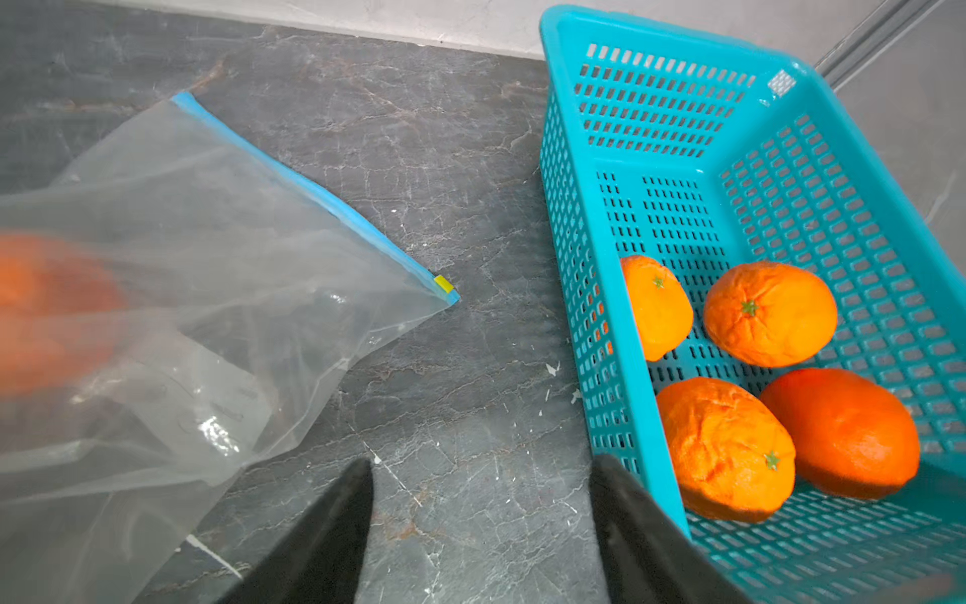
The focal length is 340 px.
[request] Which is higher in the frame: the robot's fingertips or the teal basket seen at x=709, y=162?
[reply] the teal basket seen at x=709, y=162
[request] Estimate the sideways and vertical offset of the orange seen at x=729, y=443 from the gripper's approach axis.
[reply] 129 mm to the right, 59 mm down
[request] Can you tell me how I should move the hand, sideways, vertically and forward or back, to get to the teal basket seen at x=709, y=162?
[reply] 242 mm to the right, 38 mm up, 314 mm forward
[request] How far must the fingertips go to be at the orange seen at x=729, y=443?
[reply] 154 mm
